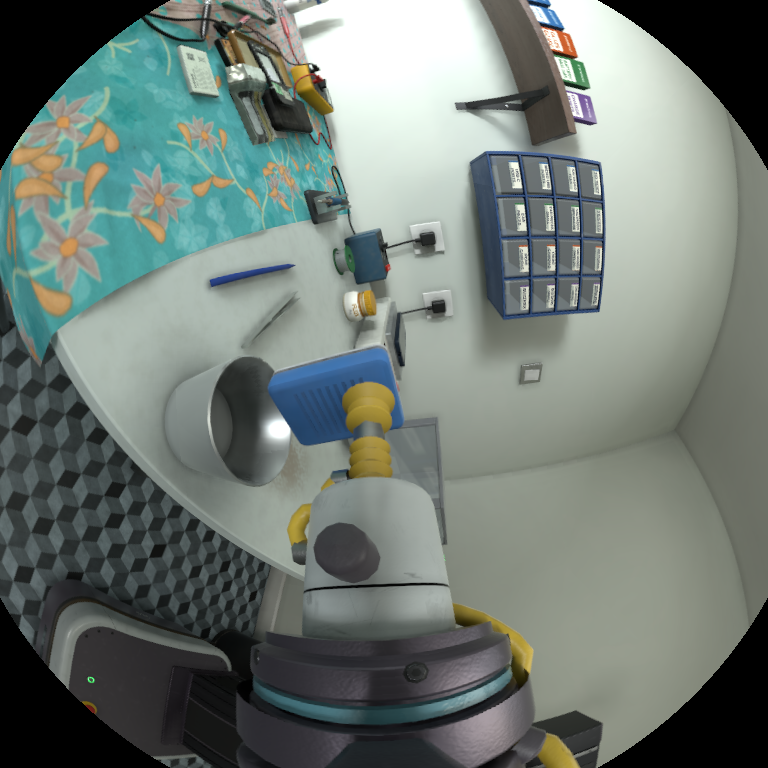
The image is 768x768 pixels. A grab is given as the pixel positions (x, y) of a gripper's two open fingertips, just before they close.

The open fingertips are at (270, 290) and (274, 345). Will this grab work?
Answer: No

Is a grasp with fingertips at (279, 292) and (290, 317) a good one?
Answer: Yes

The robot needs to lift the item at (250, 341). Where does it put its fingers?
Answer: [[265, 303], [277, 330]]

